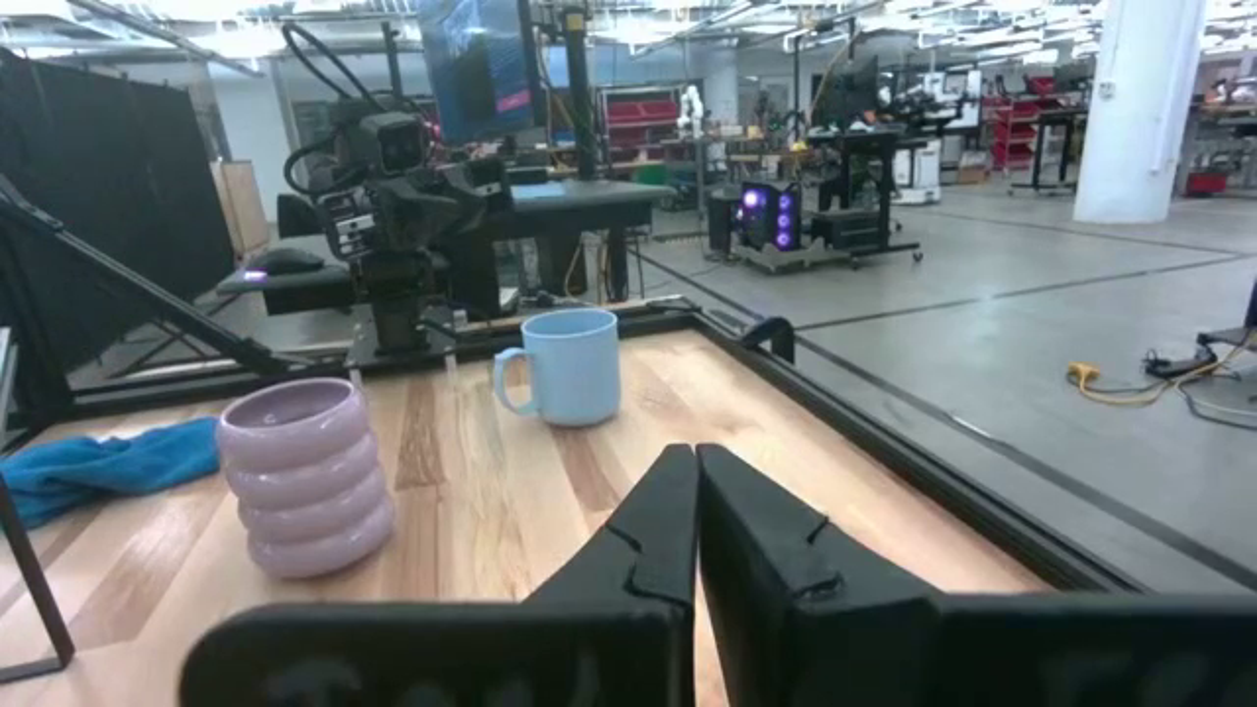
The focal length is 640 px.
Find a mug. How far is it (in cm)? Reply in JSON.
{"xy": [570, 350], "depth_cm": 54.4}
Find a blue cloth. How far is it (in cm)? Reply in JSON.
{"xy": [67, 472], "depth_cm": 48.1}
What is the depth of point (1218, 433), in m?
2.366
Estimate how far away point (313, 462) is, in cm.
37.1
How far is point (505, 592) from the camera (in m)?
0.375
